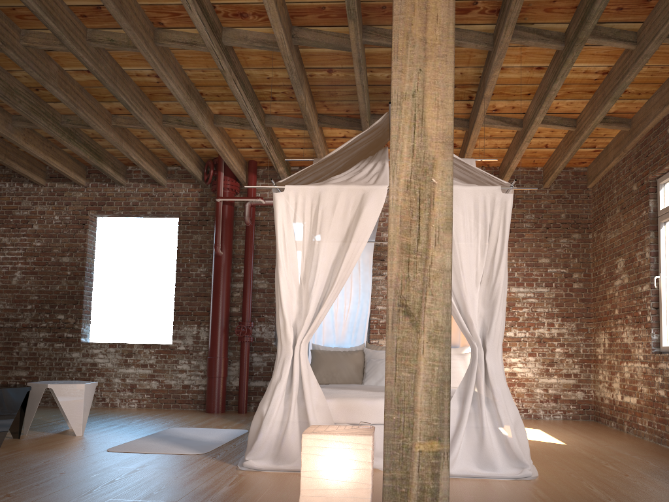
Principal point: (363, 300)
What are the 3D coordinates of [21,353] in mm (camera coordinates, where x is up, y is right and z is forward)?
(-736, -4743, 7998)

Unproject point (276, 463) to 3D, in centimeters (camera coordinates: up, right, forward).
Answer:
(-117, -62, 413)

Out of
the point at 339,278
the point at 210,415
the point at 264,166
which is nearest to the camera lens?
the point at 339,278

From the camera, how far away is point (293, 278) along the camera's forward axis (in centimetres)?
436

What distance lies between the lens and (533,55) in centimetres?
515

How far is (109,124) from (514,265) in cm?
526

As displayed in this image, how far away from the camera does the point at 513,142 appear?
6.86 meters

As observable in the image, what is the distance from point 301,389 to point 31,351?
5548 millimetres

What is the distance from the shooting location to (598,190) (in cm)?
750

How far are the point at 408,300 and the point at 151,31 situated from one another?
374 centimetres

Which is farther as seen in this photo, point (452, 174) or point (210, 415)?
point (210, 415)

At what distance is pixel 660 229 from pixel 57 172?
25.6 ft

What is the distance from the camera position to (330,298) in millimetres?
4282

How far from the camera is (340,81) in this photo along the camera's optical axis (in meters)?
5.67

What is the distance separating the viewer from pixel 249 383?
25.5 feet

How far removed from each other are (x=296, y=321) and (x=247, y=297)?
346 centimetres

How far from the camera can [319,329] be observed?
654cm

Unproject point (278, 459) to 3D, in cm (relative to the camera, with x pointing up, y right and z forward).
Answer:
(-113, -60, 412)

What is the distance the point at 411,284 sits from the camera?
2551 mm

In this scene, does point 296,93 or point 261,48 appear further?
point 296,93

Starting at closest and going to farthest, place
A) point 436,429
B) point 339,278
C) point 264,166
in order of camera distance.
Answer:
point 436,429 → point 339,278 → point 264,166

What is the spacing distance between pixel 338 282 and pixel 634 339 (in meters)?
3.73

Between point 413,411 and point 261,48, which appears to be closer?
point 413,411
